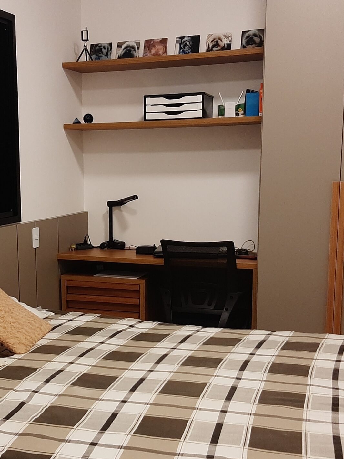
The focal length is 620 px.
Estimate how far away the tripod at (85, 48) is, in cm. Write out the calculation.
Edge pixels: (84, 28), (87, 61)
Physical size ≈ 21.4 cm
Size in pixels = √((87 − 84)² + (61 − 28)²) = 33 px
Distance = focal length × physical size / size in pixels = 620 × 21.4 / 33 = 402.1 cm
